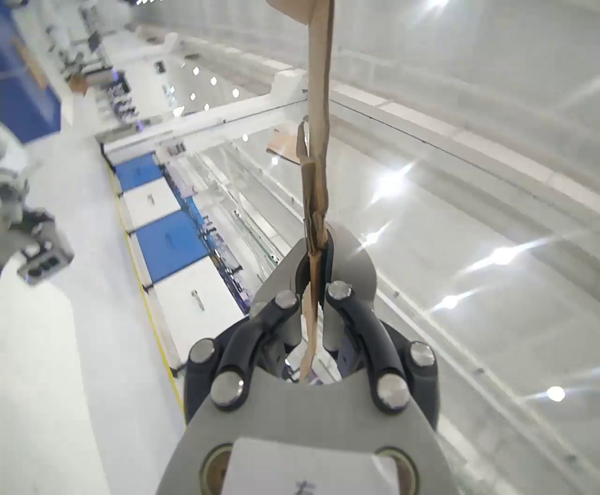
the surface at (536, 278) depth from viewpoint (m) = 3.1
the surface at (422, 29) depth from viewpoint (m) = 2.5
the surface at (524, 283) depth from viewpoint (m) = 3.2
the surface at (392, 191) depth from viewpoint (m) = 3.9
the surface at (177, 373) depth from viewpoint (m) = 2.8
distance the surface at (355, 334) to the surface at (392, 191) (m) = 4.2
